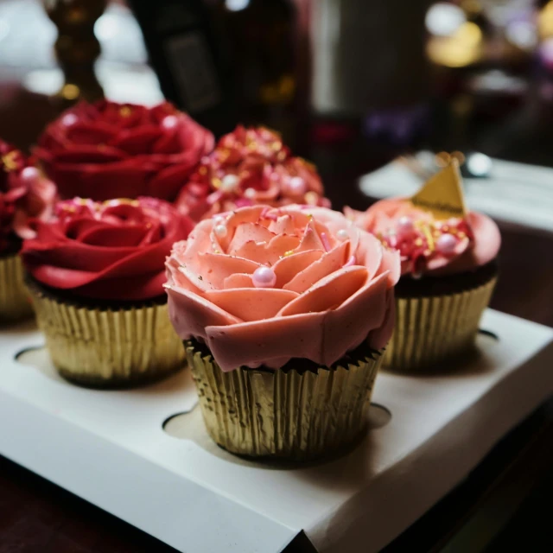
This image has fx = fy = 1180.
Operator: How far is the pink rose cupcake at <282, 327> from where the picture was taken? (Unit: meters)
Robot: Approximately 0.388 meters.
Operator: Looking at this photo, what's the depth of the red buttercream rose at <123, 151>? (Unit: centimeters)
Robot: I'd estimate 51.0 centimeters.
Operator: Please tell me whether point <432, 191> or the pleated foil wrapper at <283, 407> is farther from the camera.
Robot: The more distant is point <432, 191>.
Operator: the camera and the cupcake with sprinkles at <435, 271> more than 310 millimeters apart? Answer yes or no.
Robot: Yes
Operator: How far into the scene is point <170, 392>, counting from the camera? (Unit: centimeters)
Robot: About 46.1 centimeters from the camera.
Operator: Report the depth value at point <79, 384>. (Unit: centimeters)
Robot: 46.4 centimeters.
